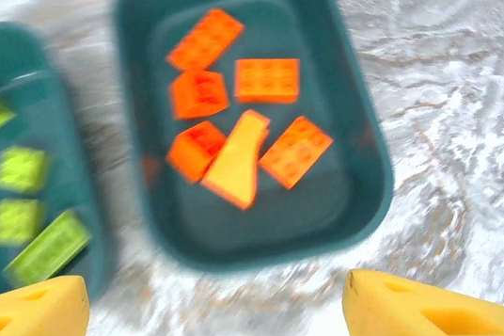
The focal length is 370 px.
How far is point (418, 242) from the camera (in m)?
0.274
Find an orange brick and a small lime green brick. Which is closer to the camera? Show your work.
Orange brick: at (302, 143), depth ≈ 28.1 cm
Small lime green brick: at (23, 167), depth ≈ 30.9 cm
Depths: 28.1 < 30.9
Closer to the camera: orange brick
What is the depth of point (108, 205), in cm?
31.3
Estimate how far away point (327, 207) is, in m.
0.285
